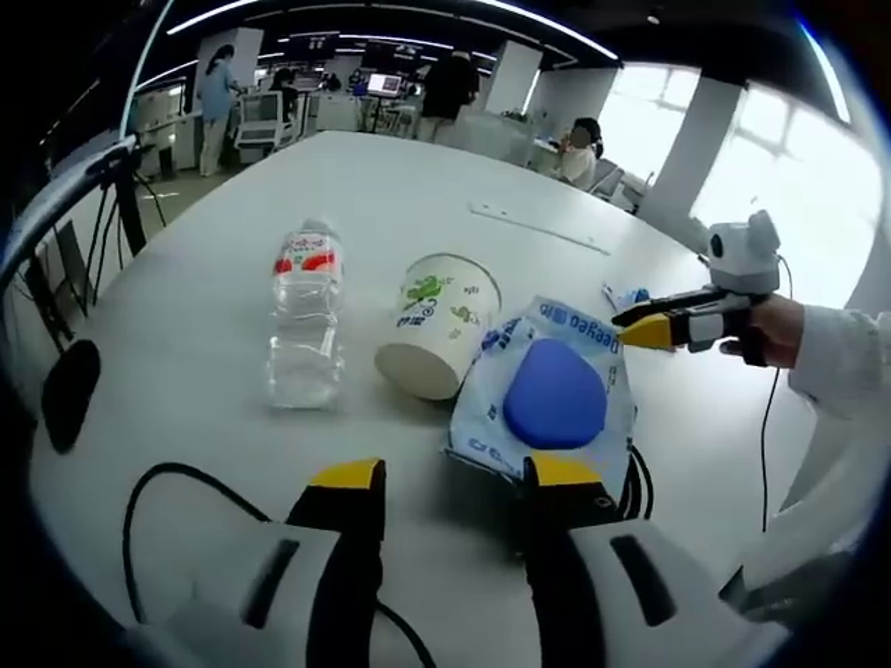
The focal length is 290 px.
How long does the paper cup measure from end to end? A rough figure will do.
10 cm
Would a 9 cm slot accommodate the paper cup widthwise? (Y/N)
Y
